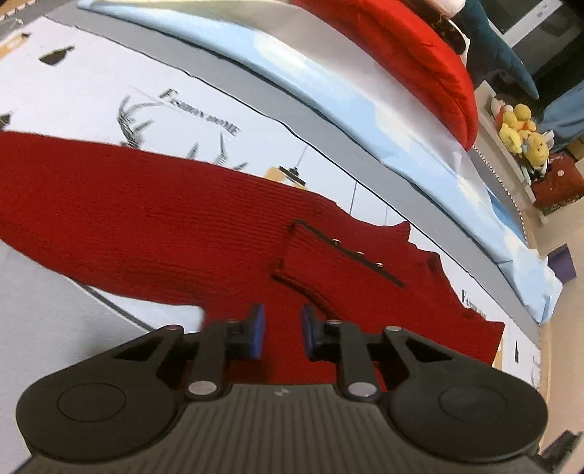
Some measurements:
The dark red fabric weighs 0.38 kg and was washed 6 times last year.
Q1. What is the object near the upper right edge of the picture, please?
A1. A yellow soft toy.

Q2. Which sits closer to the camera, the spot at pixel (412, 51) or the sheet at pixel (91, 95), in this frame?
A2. I'd say the sheet.

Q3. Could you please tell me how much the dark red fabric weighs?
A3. The dark red fabric weighs 0.38 kg.

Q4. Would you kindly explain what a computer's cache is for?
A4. A cache keeps frequently used data close at hand so that it can be reached more quickly.

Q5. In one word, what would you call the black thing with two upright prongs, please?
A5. Gripper

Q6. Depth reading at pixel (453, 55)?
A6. It's roughly 0.439 metres from the lens.

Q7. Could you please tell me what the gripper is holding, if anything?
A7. It isn't holding anything.

